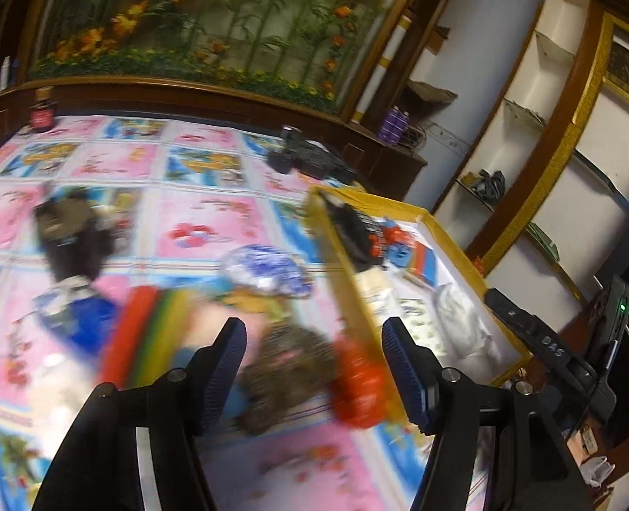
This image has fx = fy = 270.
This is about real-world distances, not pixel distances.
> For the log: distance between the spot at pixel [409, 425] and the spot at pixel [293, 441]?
Somewhere around 103mm.
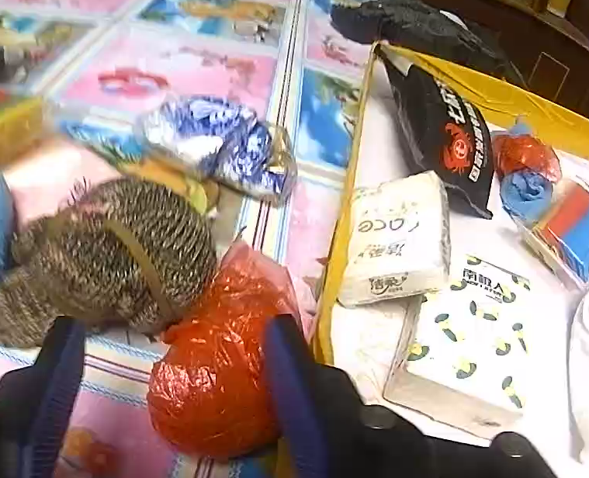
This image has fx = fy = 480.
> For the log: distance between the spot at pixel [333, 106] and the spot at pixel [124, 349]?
Somewhere around 237mm.
